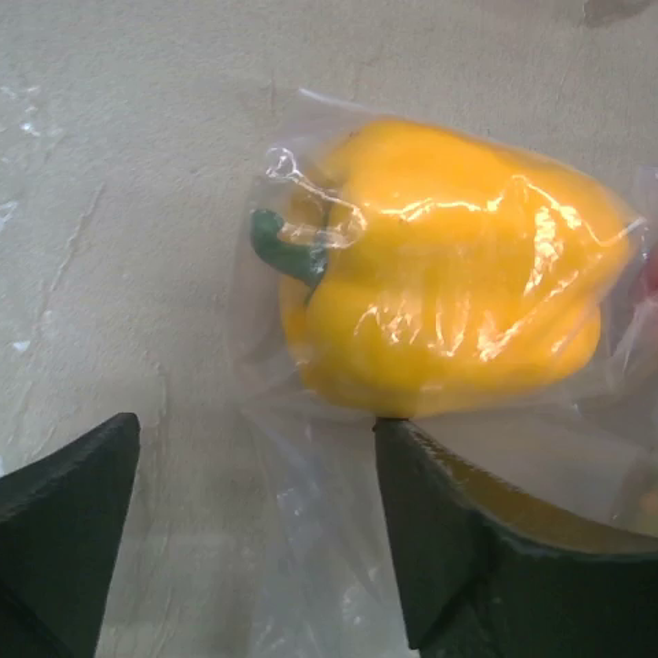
the yellow bell pepper left-right relation to gripper: right
